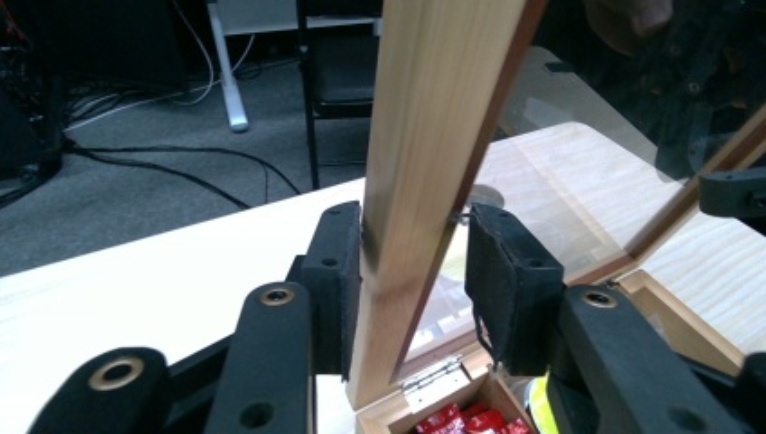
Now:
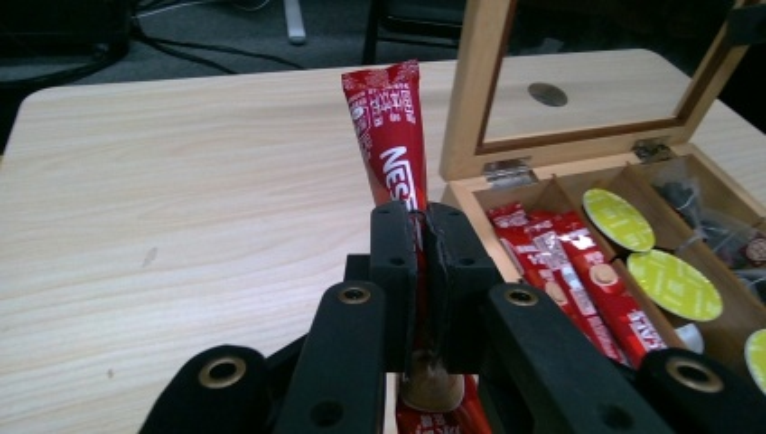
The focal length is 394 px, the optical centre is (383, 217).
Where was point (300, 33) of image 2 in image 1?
[242, 120]
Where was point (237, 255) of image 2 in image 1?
out of view
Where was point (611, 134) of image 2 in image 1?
hidden
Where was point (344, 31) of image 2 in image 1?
[287, 111]
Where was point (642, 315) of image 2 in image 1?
out of view
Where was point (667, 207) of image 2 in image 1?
hidden
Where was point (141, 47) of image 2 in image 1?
[76, 160]
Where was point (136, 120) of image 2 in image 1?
out of view
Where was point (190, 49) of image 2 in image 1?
[129, 154]
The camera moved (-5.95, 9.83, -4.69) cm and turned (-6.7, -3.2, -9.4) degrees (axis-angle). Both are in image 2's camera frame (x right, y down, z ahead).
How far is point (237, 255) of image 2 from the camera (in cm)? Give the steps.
Match in image 1: out of view, so can't triangulate
Estimated depth ≈ 29.0 cm
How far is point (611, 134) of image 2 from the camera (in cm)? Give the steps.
Match in image 1: hidden, so can't triangulate
Estimated depth ≈ 28.7 cm
